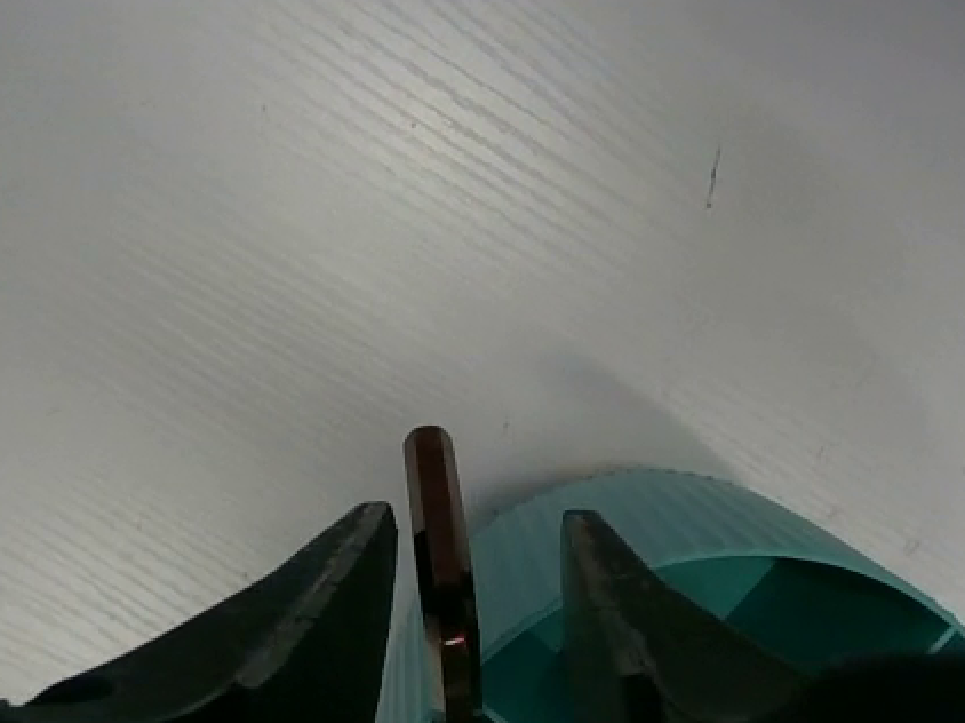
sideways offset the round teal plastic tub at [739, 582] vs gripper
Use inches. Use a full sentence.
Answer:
The lateral shift required before the jaws line up with the round teal plastic tub is 2.8 inches to the right.
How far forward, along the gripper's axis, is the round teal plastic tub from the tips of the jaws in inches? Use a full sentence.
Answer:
The approach depth from the fingertips to the round teal plastic tub is about 1.8 inches.
